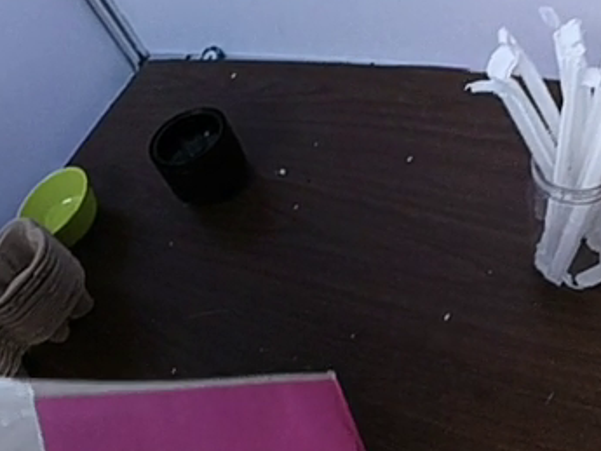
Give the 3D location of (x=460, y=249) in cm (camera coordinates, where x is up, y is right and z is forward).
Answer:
(-2.1, 13.8, 49.6)

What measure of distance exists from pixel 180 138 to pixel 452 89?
300 mm

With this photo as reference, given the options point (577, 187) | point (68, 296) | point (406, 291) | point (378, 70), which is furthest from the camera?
point (378, 70)

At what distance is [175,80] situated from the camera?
0.826 metres

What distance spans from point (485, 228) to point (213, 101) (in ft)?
1.342

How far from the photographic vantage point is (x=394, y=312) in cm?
48.5

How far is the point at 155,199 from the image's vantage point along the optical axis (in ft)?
2.241

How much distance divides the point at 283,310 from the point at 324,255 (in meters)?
0.065

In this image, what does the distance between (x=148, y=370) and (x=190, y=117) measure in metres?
0.269

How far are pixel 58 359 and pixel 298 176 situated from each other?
0.326 metres

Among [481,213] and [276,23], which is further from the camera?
[276,23]

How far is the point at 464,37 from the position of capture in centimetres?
60.6

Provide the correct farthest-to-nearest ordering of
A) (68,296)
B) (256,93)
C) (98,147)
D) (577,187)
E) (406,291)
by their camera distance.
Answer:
(98,147) > (256,93) > (68,296) > (406,291) > (577,187)

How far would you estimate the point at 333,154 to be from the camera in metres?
0.620

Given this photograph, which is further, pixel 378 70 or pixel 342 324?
pixel 378 70

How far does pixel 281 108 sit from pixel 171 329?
29.4 cm

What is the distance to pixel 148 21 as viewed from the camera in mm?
859

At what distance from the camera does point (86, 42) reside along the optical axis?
0.860 m

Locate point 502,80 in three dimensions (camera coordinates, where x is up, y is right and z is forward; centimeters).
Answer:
(7.8, 10.9, 29.9)

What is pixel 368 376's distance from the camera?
0.459m

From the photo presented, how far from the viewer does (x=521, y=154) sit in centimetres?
53.2

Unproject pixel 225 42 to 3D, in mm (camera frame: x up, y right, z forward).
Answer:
(261, -108, 815)

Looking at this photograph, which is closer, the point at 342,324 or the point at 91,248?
the point at 342,324
